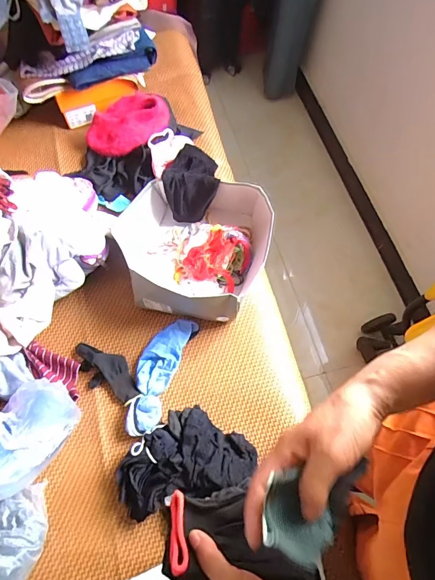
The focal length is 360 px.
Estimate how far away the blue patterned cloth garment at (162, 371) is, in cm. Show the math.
Opposite edges: (179, 319), (130, 436)
Real size parallel to the image plane ≈ 24.9 cm
Size in the image = √((179 − 130)² + (436 − 319)²) = 127 px
Depth = focal length × real size ÷ size in the image = 360 × 24.9 ÷ 127 = 70.6 cm
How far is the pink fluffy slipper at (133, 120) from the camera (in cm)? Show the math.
Opposite edges: (89, 148), (166, 101)
Real size parallel to the image plane ≈ 23.2 cm
Size in the image = √((166 − 89)² + (148 − 101)²) = 90 px
Depth = focal length × real size ÷ size in the image = 360 × 23.2 ÷ 90 = 92.8 cm
